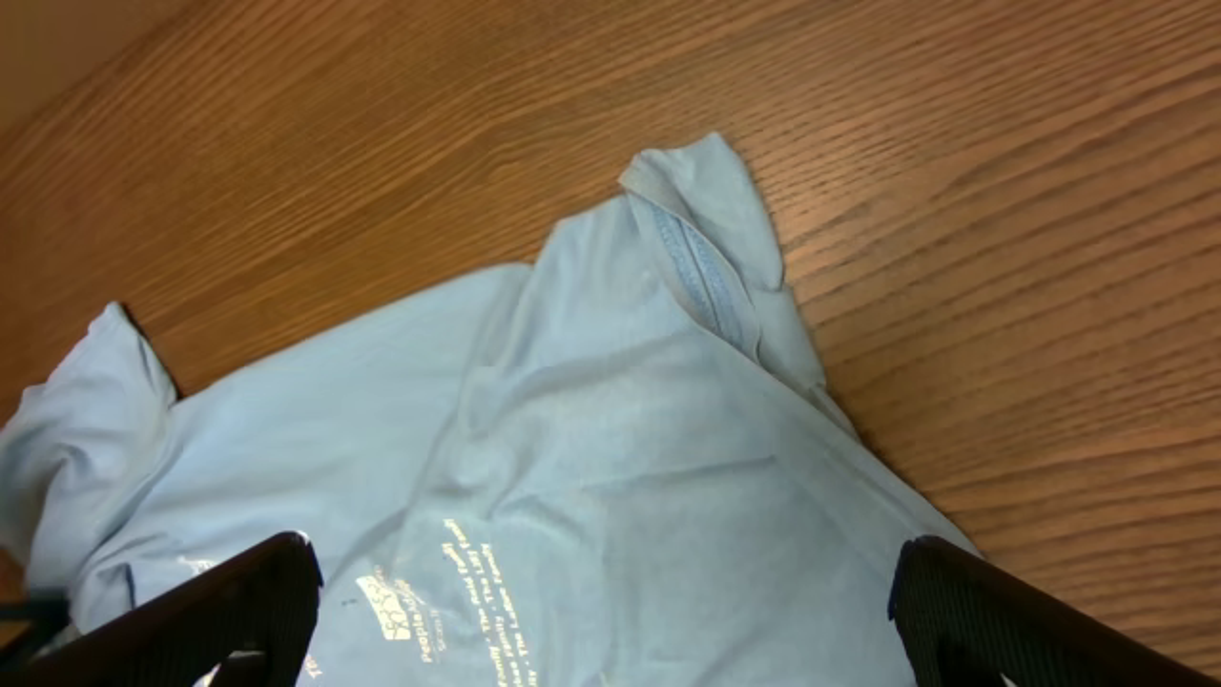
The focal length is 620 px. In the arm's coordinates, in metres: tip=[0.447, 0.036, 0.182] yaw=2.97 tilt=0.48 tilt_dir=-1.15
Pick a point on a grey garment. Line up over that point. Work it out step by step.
Grey garment: at (565, 466)
Going straight down, the gripper lands at: (724, 405)
Error right in the picture ≈ -0.075 m
Error up in the picture ≈ -0.033 m
Picture right, in the arm's axes = (cos(yaw), sin(yaw)) = (cos(2.97), sin(2.97)) = (-0.985, 0.171)
Picture up, in the arm's axes = (-sin(yaw), cos(yaw)) = (-0.171, -0.985)
Move = error right × picture right + error up × picture up = -0.075 × (-0.985, 0.171) + (-0.033) × (-0.171, -0.985) = (0.080, 0.020) m
Target = tip + move = (0.447, 0.036) + (0.080, 0.020) = (0.527, 0.056) m
Distance to move = √(0.080² + 0.020²) = 0.082 m
Lined up to begin with (within 0.02 m)? 0.082 ≥ 0.02, so no
